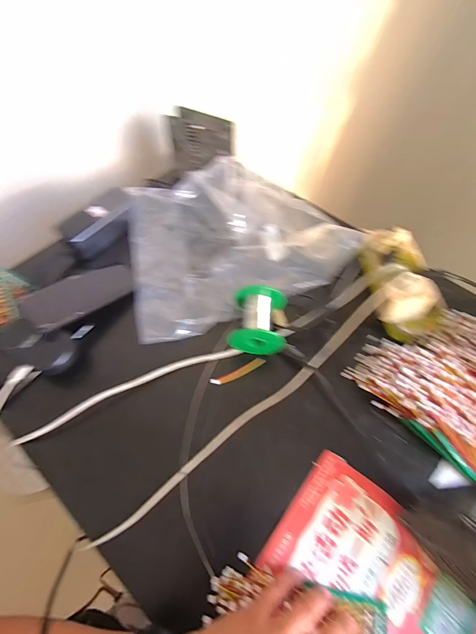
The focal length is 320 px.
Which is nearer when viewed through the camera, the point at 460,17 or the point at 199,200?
the point at 199,200

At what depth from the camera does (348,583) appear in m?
0.325

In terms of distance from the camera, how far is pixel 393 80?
2.672 ft

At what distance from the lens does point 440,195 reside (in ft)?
2.751

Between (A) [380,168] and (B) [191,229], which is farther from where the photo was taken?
(A) [380,168]

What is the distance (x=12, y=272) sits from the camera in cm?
48.3

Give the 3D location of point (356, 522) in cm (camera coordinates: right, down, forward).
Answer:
(13.0, 22.6, 34.8)

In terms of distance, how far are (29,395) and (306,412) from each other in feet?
1.198

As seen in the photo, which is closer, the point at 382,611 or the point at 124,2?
the point at 382,611

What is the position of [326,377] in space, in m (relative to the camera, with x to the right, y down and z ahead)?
(0.121, 0.083, 0.434)

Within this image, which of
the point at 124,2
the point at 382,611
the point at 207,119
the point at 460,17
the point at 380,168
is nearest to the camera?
the point at 382,611

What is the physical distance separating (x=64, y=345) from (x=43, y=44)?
1.353 m

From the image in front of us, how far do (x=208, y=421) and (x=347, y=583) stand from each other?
0.220 meters

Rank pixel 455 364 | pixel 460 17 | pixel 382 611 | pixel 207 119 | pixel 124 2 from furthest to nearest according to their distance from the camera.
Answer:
pixel 124 2 > pixel 460 17 > pixel 207 119 > pixel 455 364 > pixel 382 611

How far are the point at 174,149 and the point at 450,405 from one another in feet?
1.914

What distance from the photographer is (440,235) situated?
33.49 inches

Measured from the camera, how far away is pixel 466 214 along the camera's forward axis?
796 mm

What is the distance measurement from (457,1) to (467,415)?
2.878ft

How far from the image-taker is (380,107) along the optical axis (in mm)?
856

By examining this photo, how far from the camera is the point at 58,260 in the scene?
0.515 metres

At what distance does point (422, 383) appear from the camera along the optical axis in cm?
37.3

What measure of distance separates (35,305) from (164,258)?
199 millimetres

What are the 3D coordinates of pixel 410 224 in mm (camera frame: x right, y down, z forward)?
(491, -265, 901)
